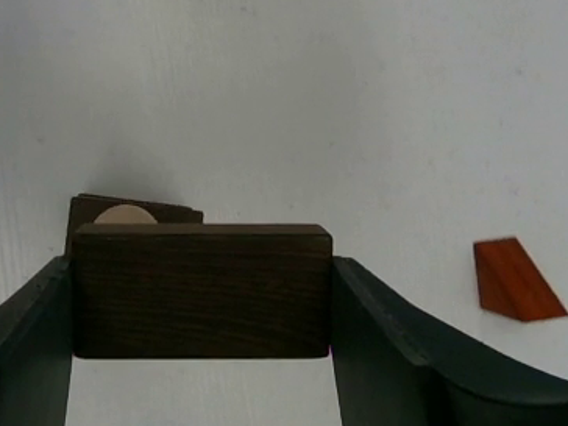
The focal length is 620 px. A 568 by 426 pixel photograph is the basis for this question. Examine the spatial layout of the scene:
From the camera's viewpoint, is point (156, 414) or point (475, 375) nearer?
point (475, 375)

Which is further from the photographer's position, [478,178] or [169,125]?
[478,178]

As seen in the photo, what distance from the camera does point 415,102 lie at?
1.223 ft

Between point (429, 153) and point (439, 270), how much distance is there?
70mm

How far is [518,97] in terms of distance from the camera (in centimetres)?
38.9

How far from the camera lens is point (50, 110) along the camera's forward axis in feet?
1.05

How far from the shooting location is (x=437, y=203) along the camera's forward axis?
0.38m

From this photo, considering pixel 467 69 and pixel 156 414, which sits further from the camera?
pixel 467 69

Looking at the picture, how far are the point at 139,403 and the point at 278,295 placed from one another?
23.2cm

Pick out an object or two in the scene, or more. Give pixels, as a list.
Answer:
- tower (133,211)

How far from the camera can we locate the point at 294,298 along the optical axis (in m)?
0.14

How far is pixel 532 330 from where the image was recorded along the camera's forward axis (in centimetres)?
39.4

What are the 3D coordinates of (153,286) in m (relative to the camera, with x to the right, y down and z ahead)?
(-0.028, 0.016, 0.132)

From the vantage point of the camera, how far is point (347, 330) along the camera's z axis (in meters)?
0.12

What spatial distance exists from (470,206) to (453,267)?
38mm

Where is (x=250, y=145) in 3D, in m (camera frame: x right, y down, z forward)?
(-0.020, -0.038, 0.349)

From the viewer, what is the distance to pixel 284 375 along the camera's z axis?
358 millimetres

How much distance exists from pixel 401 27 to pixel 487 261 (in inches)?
5.89
